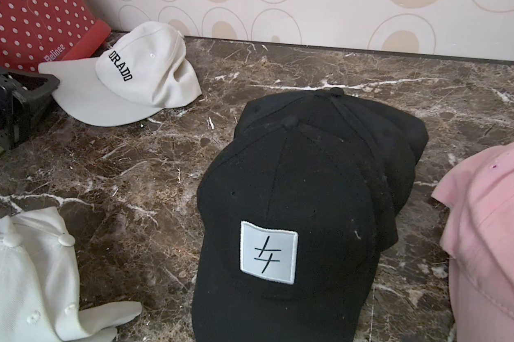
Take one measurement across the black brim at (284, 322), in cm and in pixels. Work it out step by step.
True size ~ 15.9 cm
Endpoints: (192, 314), (356, 329)
Size in the image = sqrt((356 - 192)**2 + (329 - 314)**2) = 165 px
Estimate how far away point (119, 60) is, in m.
0.439
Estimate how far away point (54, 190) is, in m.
0.408
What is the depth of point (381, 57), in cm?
43.8
